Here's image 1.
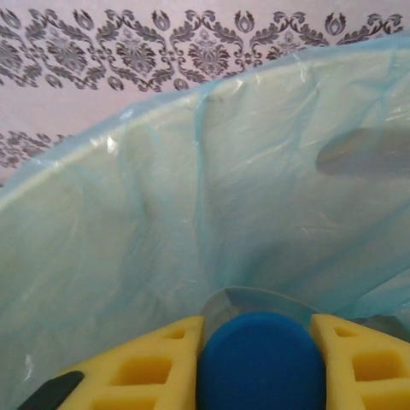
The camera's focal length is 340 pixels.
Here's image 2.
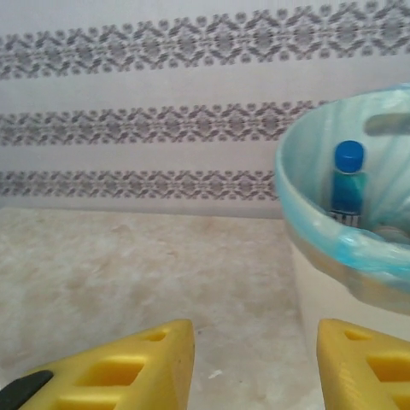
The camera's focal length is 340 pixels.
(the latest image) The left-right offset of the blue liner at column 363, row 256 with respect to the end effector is 0.07 metres right.
